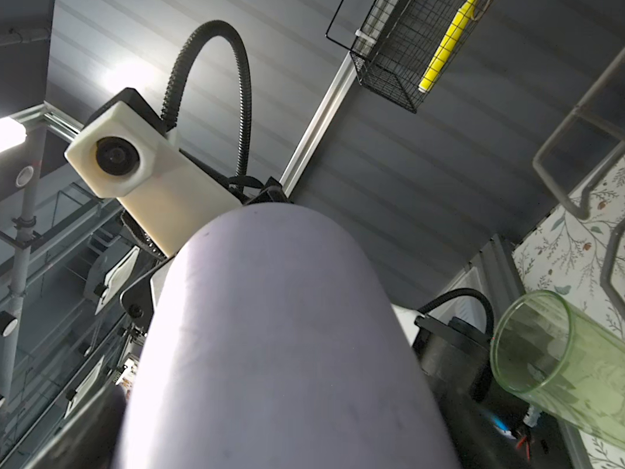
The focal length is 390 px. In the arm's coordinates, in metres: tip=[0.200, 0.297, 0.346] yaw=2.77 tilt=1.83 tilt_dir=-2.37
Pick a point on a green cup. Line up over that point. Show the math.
Green cup: at (562, 363)
Where the gripper would land: (278, 405)
Error right in the picture ≈ 0.053 m
Error up in the picture ≈ 0.183 m
Picture right, in the arm's axes = (cos(yaw), sin(yaw)) = (cos(2.77), sin(2.77)) = (-0.932, 0.363)
Picture up, in the arm's axes = (-sin(yaw), cos(yaw)) = (-0.363, -0.932)
Move = error right × picture right + error up × picture up = 0.053 × (-0.932, 0.363) + 0.183 × (-0.363, -0.932) = (-0.116, -0.151) m
New position = tip + move = (0.200, 0.297) + (-0.116, -0.151) = (0.084, 0.146) m
Length of the move = √((-0.116)² + (-0.151)²) = 0.190 m
Lined up before the move (within 0.02 m)? 0.190 ≥ 0.02, so no
